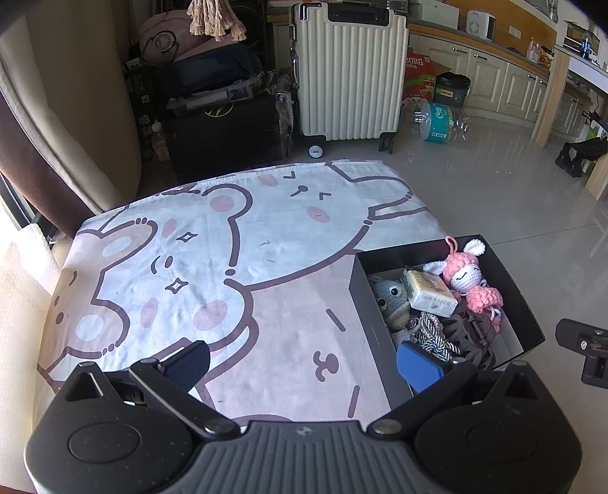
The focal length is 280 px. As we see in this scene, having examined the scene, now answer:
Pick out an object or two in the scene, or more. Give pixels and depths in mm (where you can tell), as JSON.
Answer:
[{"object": "grey crochet toy", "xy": [388, 296], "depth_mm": 306}, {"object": "braided cord", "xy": [433, 334]}, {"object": "white suitcase", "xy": [346, 72], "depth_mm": 696}, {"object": "tissue pack", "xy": [429, 293], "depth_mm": 295}, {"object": "pink crochet doll", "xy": [471, 274], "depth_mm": 329}, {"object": "black box", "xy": [371, 304], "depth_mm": 295}]

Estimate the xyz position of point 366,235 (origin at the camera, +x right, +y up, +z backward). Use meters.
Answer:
(0.100, 0.068, -0.436)

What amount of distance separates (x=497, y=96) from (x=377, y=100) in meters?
1.22

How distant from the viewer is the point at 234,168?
817 mm

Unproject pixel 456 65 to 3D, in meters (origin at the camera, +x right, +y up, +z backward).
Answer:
(0.842, 1.168, -1.055)

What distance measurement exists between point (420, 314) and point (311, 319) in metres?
0.13

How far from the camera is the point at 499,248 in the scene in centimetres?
65.6

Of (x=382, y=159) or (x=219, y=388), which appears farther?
(x=382, y=159)

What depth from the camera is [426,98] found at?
1030 mm

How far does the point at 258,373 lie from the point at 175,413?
10.15 inches

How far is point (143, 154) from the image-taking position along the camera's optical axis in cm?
82.5

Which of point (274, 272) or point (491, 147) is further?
point (491, 147)

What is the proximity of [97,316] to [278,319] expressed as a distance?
0.29 meters

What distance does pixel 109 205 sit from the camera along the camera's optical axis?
515 mm

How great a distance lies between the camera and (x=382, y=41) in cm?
61.2

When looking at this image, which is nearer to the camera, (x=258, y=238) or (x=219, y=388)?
(x=219, y=388)

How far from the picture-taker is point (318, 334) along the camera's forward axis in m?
0.34

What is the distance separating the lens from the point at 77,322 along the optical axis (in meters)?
0.35
